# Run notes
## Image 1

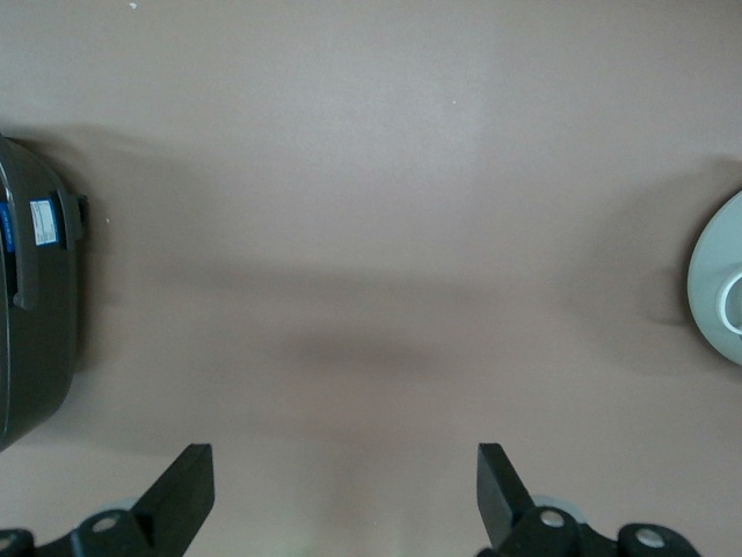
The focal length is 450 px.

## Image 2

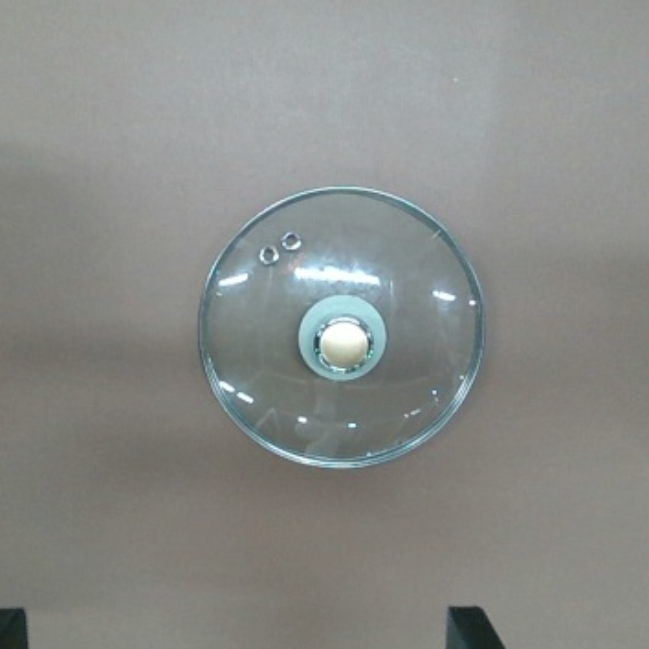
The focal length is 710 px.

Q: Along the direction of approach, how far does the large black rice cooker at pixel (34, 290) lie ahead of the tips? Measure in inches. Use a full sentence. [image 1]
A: The forward distance from the fingertips along the gripper's axis to the large black rice cooker at pixel (34, 290) is 11 inches.
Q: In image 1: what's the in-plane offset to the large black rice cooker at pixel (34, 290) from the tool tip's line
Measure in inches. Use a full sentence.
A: Centering the claw on the large black rice cooker at pixel (34, 290) means moving it 13 inches to the left and 1 inch up.
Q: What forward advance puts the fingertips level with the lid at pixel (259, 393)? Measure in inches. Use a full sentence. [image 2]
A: The forward offset of the lid at pixel (259, 393) from the gripper's fingertips along the gripper's pointing direction is 17 inches.
